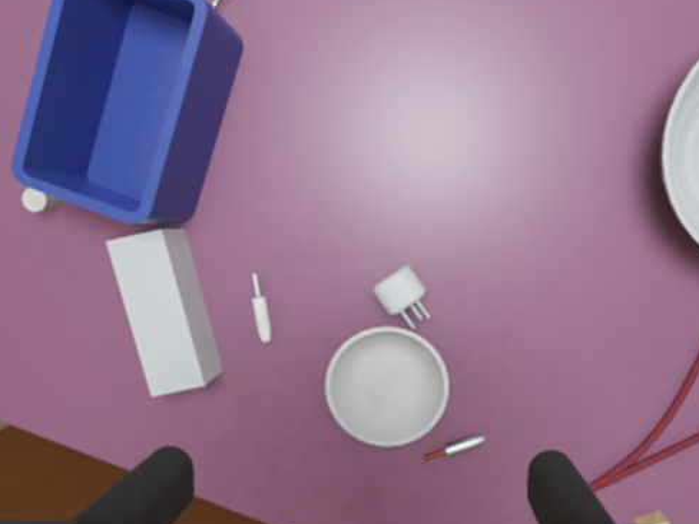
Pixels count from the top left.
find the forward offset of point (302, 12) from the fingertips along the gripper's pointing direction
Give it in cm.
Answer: Around 26.9cm.
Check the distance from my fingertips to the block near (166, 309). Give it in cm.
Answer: Around 28.2cm.
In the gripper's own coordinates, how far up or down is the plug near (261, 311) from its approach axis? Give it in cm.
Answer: Up 0.6cm.
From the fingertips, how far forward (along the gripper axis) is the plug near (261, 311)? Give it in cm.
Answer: Around 26.7cm.
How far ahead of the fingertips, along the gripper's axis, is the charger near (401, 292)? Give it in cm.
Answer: Around 24.9cm.
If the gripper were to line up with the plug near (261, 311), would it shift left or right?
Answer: Left.
